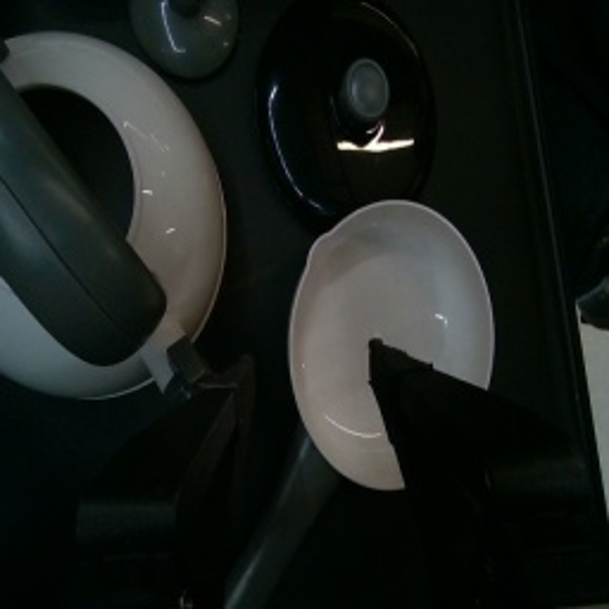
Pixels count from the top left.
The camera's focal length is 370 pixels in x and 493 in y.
So how far is the point at (117, 108) from the point at (132, 412)? Measure in centimetres.
About 11.9cm
So how far is the point at (265, 303) from the point at (498, 89)? Measure in centimetres.
About 20.6cm
So how far is the point at (63, 517) from the point at (515, 465)? Measure in centimetres.
About 21.9cm
What's the distance to the point at (498, 89) from the camera position? Measure in centimetres.
About 26.8cm
So how far away from us is the point at (265, 303) in this picture? Measure in centimetres.
About 22.6cm
What's the depth of the point at (117, 108) in this frame? Measure in centimetres.
About 15.2cm
Is it the case that the point at (63, 517) lies farther from the camera than the point at (543, 472)? Reply YES or NO.
YES
Find the distance between the point at (132, 412) and the camera. Measure in centimetres.
About 20.5cm
